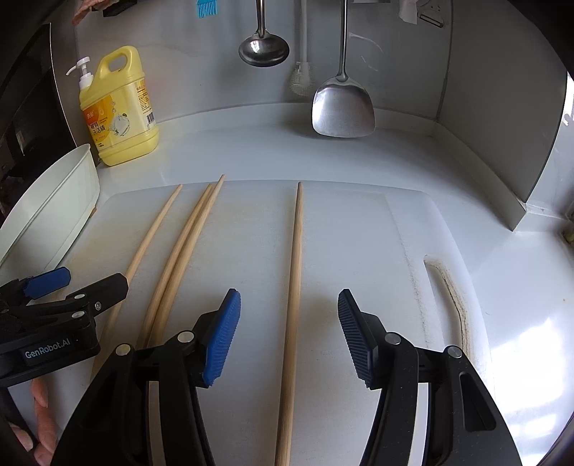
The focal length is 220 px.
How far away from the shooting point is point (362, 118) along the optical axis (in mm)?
270

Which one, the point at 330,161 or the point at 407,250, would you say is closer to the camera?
the point at 407,250

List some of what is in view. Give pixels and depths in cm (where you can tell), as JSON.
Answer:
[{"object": "slot handle", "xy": [448, 287], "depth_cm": 13.1}, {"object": "polished steel ladle", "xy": [264, 50]}, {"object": "flat steel spatula", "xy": [343, 108], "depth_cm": 26.2}]

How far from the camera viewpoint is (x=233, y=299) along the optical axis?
10.8 centimetres

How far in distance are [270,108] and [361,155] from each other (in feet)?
0.604

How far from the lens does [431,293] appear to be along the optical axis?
0.419 ft

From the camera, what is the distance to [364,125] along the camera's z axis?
27.6 cm

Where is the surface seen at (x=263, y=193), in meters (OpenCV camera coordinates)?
(-0.023, -0.047, 0.197)

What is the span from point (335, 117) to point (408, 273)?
0.242m

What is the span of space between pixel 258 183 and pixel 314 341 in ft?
0.502

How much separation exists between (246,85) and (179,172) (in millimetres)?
201

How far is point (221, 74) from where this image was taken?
0.283 meters

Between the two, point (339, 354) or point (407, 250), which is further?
point (407, 250)

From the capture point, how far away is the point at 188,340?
0.239 feet

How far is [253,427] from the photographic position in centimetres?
8.1

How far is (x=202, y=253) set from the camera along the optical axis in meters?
0.153

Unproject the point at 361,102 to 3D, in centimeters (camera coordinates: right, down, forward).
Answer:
(10.3, -20.2, 25.6)

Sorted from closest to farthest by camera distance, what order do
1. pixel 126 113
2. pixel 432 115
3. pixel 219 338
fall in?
pixel 219 338
pixel 126 113
pixel 432 115
